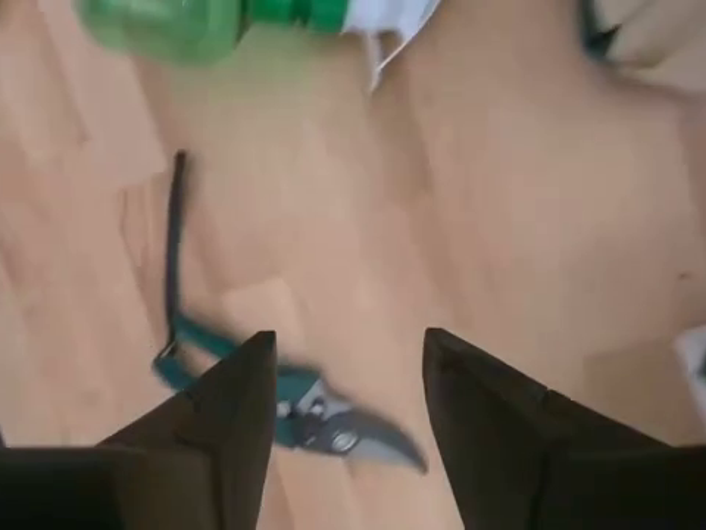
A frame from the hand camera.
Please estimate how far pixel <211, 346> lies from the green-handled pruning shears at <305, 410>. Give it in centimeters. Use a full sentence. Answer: The vector from pixel <211, 346> to the green-handled pruning shears at <305, 410> has a length of 6.5 centimeters.
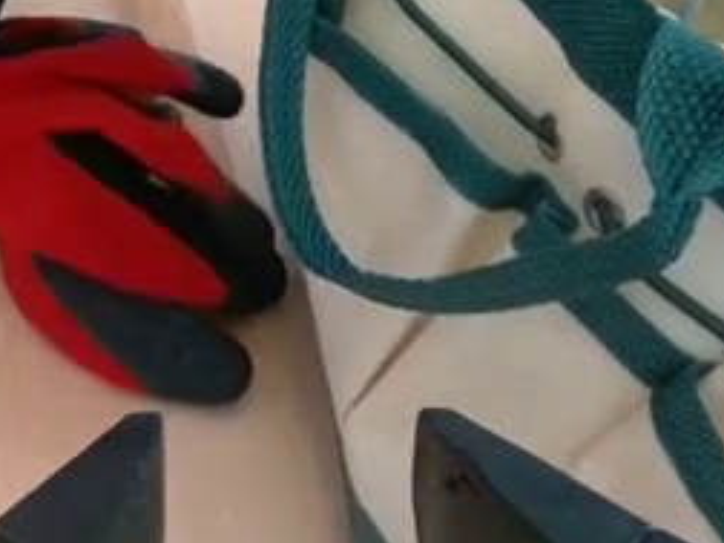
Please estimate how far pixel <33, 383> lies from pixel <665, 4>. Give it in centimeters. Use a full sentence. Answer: The vector from pixel <33, 383> to pixel <665, 4> has a length of 19.7 centimeters.
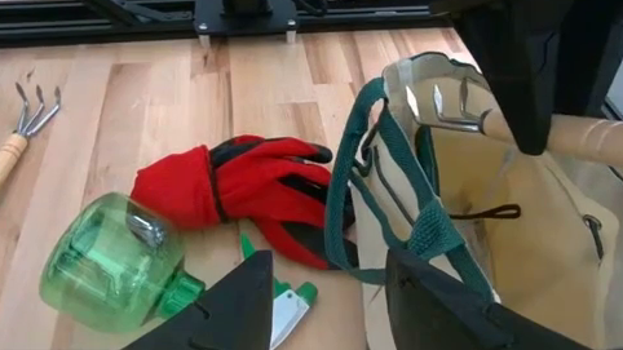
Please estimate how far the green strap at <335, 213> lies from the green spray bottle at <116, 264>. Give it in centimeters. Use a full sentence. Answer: The vector from the green strap at <335, 213> to the green spray bottle at <116, 264> has a length of 14.1 centimeters.
